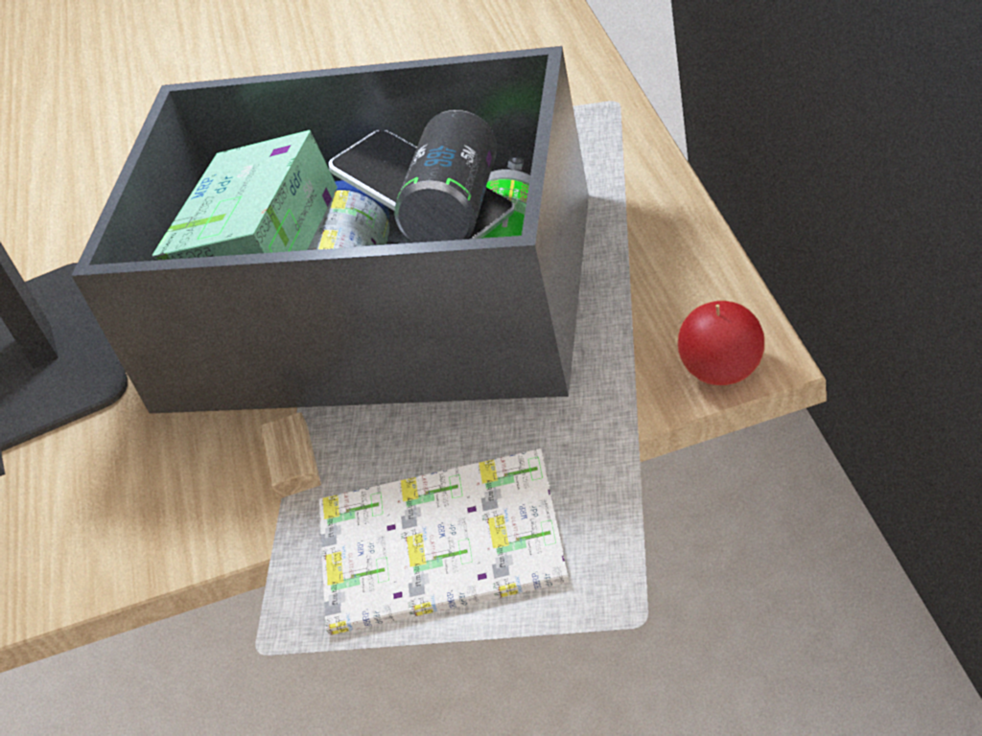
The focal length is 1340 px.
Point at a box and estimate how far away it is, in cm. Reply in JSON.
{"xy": [254, 202], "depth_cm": 112.3}
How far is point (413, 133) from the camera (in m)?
1.25
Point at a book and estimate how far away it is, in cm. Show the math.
Location: (439, 542)
Edges: (323, 566), (554, 515)
Size in the image = √((554 − 323)² + (566 − 515)²) = 237 px
Physical size ≈ 18.2 cm
Depth = focal length × physical size ÷ size in the image = 1340 × 18.2 ÷ 237 = 102.9 cm
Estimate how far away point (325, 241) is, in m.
1.19
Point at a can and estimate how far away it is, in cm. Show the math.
Location: (447, 178)
Edges: (409, 167), (484, 190)
Size in the image = √((484 − 409)² + (190 − 167)²) = 78 px
Physical size ≈ 6.4 cm
Depth = focal length × physical size ÷ size in the image = 1340 × 6.4 ÷ 78 = 109.9 cm
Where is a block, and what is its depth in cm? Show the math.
Location: (290, 455)
Edges: (266, 460), (311, 450)
Size in the image = √((311 − 266)² + (460 − 450)²) = 46 px
Physical size ≈ 3.8 cm
Depth = focal length × physical size ÷ size in the image = 1340 × 3.8 ÷ 46 = 110.7 cm
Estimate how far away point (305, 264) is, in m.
1.04
